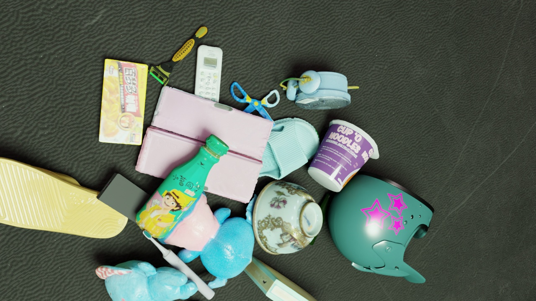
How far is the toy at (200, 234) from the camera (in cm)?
77.6
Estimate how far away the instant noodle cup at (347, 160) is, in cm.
84.1
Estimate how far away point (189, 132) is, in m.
0.73
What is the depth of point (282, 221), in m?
0.76
